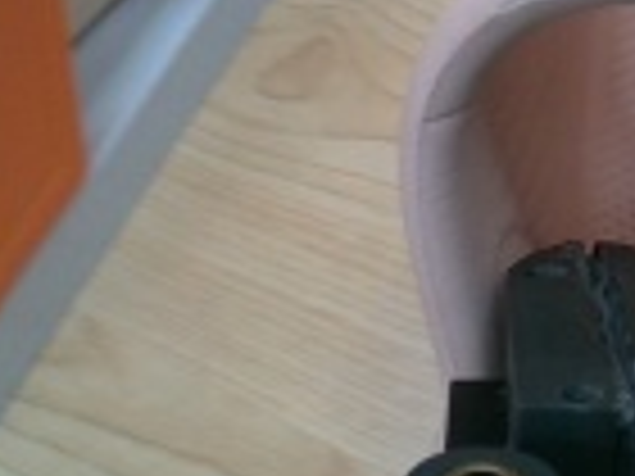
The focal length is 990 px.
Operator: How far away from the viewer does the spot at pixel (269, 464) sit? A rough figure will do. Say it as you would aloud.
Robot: fifteen centimetres
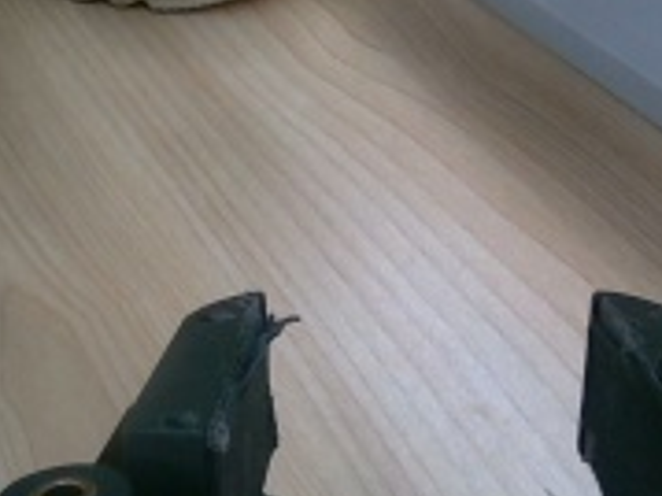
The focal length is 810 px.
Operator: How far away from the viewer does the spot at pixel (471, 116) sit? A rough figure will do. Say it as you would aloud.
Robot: twenty-three centimetres
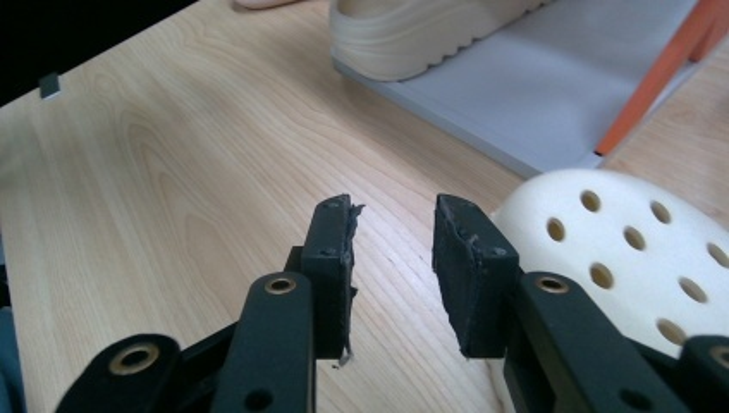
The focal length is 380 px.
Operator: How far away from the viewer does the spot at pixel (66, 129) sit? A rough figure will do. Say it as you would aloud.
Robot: thirty-seven centimetres
